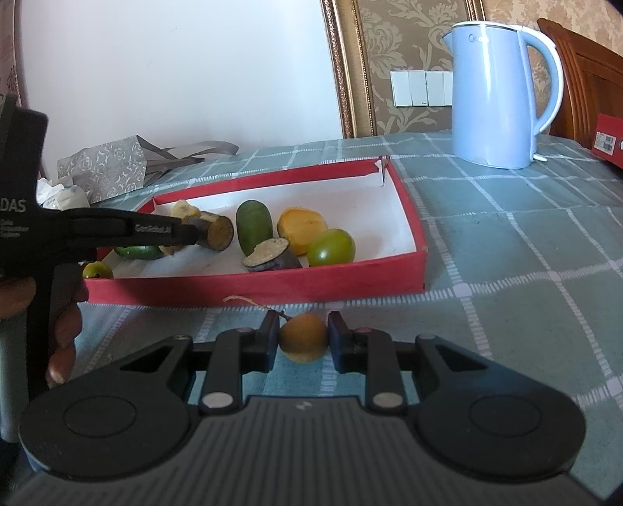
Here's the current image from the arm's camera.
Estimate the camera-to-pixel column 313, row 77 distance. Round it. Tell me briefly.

It's roughly 67 cm from the lens.

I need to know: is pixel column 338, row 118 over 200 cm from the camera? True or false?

false

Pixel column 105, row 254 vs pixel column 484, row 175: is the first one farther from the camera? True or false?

false

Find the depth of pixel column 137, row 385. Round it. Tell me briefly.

6 cm from the camera.

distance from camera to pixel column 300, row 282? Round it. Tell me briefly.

It's roughly 18 cm from the lens.

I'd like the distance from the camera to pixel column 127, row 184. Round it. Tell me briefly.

That's 53 cm.

